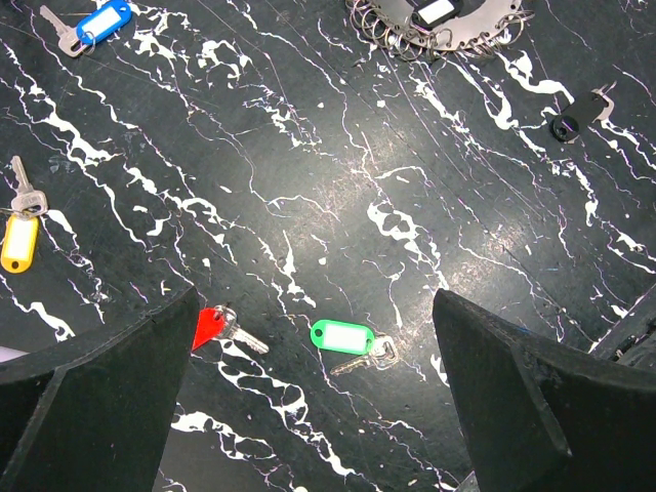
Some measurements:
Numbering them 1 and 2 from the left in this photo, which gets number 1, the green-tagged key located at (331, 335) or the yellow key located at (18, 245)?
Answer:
the yellow key
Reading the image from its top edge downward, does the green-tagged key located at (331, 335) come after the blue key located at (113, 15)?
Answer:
yes
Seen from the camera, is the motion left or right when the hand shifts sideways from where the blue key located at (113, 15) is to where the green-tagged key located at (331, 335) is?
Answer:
right
